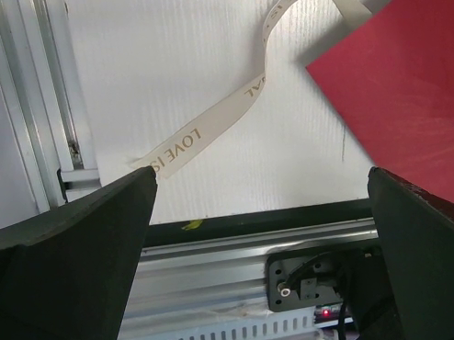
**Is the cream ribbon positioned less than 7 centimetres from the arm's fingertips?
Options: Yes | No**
No

